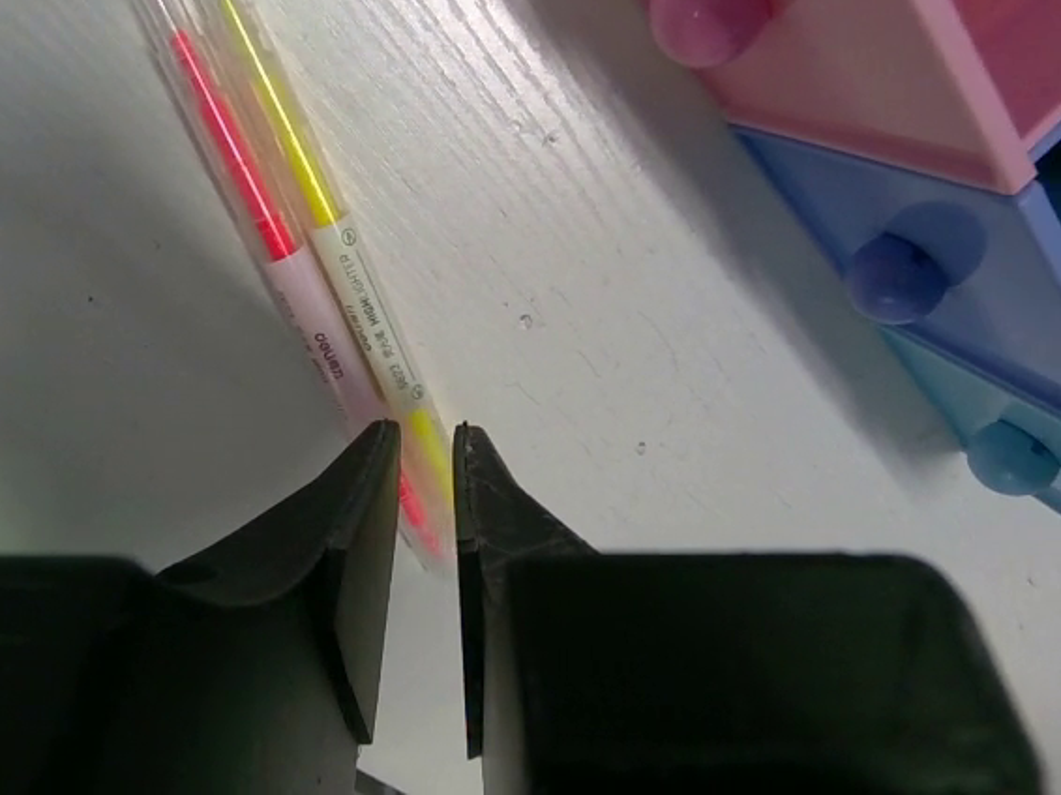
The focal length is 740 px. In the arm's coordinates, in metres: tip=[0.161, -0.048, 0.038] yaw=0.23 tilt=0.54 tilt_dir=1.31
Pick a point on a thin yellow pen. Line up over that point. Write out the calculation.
Thin yellow pen: pixel (250, 59)
Going straight down, the gripper lands at: (398, 379)
Offset right in the image ≈ -0.027 m
Offset up in the image ≈ 0.070 m
Image right, in the arm's axes = (cos(yaw), sin(yaw)) = (cos(0.23), sin(0.23)) = (0.974, 0.228)
Image up, in the arm's axes = (-sin(yaw), cos(yaw)) = (-0.228, 0.974)
Move = offset right × image right + offset up × image up = -0.027 × (0.974, 0.228) + 0.070 × (-0.228, 0.974) = (-0.042, 0.062) m
Goal = tip + move = (0.161, -0.048) + (-0.042, 0.062) = (0.119, 0.014) m
Distance to move = √((-0.042)² + 0.062²) = 0.075 m
Lined up already (within 0.02 m)? 0.075 ≥ 0.02, so no
